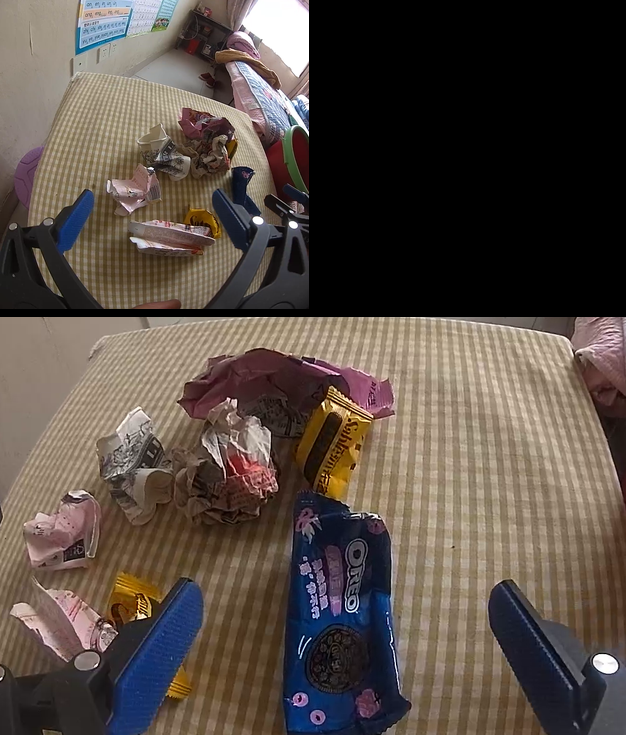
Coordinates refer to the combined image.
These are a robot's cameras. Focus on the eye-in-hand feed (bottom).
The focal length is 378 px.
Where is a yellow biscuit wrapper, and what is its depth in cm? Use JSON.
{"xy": [332, 446], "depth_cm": 21.7}
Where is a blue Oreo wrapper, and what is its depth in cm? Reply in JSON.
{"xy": [341, 622], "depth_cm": 18.4}
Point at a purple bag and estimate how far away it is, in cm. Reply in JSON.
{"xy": [272, 381], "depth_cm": 22.8}
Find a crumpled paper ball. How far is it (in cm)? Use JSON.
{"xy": [228, 473], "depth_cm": 19.8}
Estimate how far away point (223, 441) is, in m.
0.201
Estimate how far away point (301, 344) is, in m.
0.340
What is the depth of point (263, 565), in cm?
21.7
